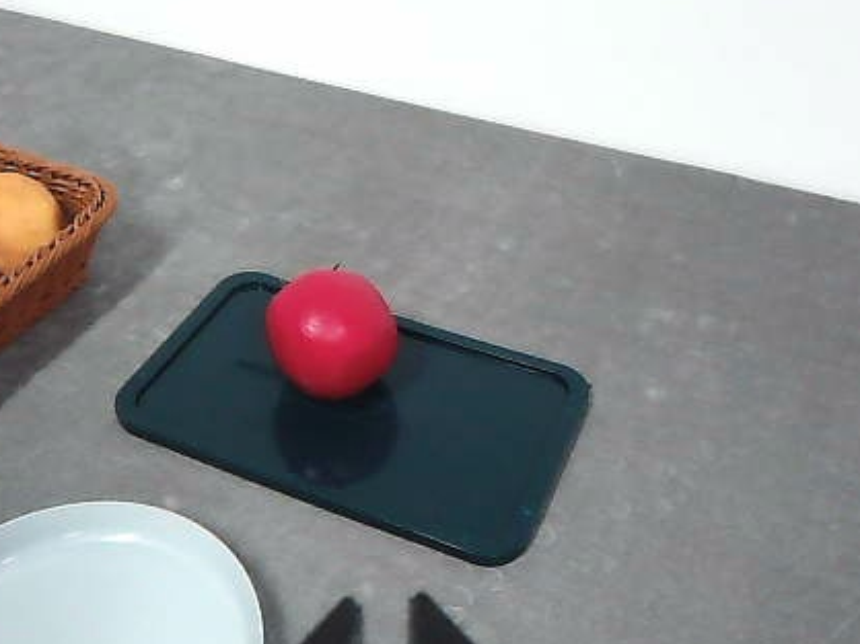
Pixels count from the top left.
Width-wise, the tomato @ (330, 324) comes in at 0.073 metres.
